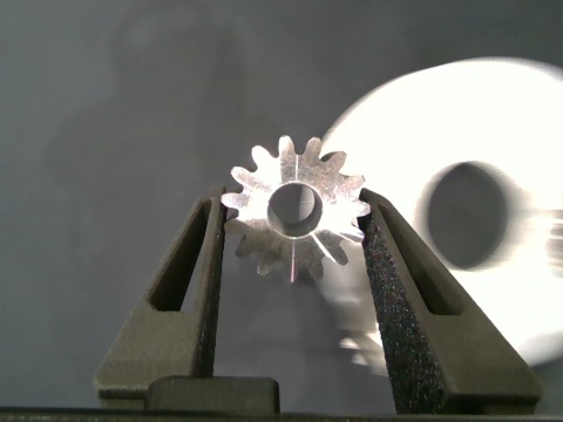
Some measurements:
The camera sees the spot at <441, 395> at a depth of 6.8 centimetres.
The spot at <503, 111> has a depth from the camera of 17.4 centimetres.
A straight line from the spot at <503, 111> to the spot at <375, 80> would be 5.8 centimetres long.
